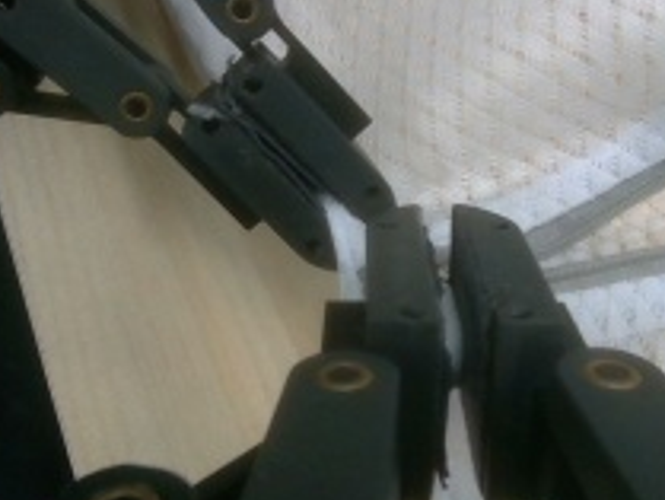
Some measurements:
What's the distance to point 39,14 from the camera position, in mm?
100 mm
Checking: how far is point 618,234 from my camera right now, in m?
0.142 m
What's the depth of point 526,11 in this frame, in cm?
15.3 cm
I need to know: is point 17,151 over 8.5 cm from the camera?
yes
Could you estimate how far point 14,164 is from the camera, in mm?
168 mm
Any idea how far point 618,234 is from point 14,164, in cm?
13.9 cm
